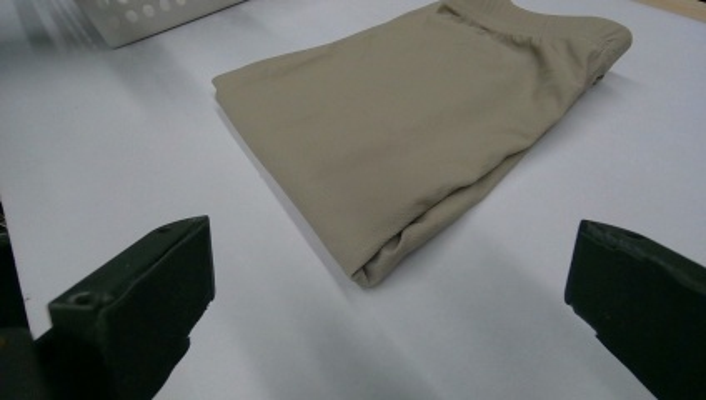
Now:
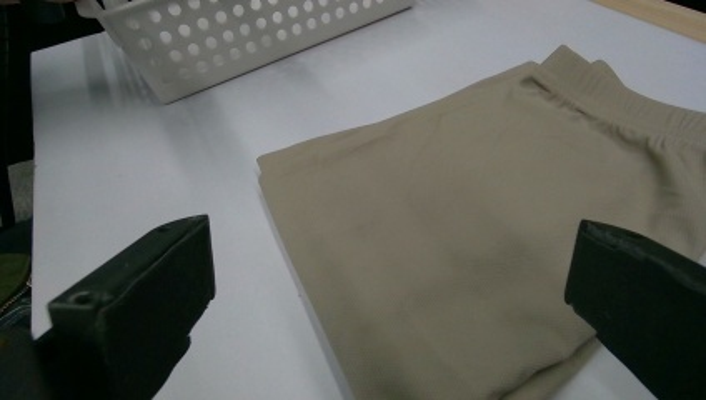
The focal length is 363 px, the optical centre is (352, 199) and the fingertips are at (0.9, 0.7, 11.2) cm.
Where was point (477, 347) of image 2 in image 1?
[407, 182]
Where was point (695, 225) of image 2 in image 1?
[561, 88]
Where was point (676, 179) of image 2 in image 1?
[549, 60]
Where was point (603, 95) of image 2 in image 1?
[499, 13]
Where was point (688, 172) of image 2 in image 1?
[557, 55]
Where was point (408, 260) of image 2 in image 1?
[349, 134]
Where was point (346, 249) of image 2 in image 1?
[297, 133]
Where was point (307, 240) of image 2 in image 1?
[263, 130]
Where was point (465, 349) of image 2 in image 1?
[398, 184]
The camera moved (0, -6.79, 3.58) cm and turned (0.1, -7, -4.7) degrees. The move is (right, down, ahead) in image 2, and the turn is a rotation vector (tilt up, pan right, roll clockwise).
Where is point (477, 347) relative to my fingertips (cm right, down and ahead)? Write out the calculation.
Match in image 1: (407, 182)
Lens distortion: small
With the camera's turn undone = (407, 182) rotated by (-0.1, 7, 4.7) degrees = (455, 189)
Shift in y = 189 - 347 = -158 px
Pixels from centre = 189 - 199 = -10 px
Depth = (focal length * move down - pixels from centre * move ahead) / shift = (363 * (-6.79) - (-10) * 3.58) / (-158) = (-2464.77 - (-35.8)) / (-158) = -2428.97 / (-158) = 15.4 cm
Right of the camera = (x - centre x) * depth / focal length = (477 - 352) * 15.4 / 363 = 5.3 cm
Down from the camera = (y - centre y) * depth / focal length = (347 - 199) * 15.4 / 363 = 6.3 cm
From the fingertips = (right, down, depth) - fingertips = (5.3, 6.3, 15.4) - (0.9, 0.7, 11.2) = (4.4, 5.6, 4.2) cm
Between the fingers? no
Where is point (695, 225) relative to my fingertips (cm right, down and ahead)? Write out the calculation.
Match in image 1: (561, 88)
Lens distortion: small
With the camera's turn undone = (561, 88) rotated by (-0.1, 7, 4.7) degrees = (634, 100)
Shift in y = 100 - 225 = -125 px
Pixels from centre = 100 - 199 = -99 px
Depth = (focal length * move down - pixels from centre * move ahead) / shift = (363 * (-6.79) - (-99) * 3.58) / (-125) = (-2464.77 - (-354.42)) / (-125) = -2110.35 / (-125) = 16.9 cm
Right of the camera = (x - centre x) * depth / focal length = (695 - 352) * 16.9 / 363 = 16.0 cm
Down from the camera = (y - centre y) * depth / focal length = (225 - 199) * 16.9 / 363 = 1.2 cm
From the fingertips = (right, down, depth) - fingertips = (16.0, 1.2, 16.9) - (0.9, 0.7, 11.2) = (15.1, 0.5, 5.7) cm
Between the fingers? no
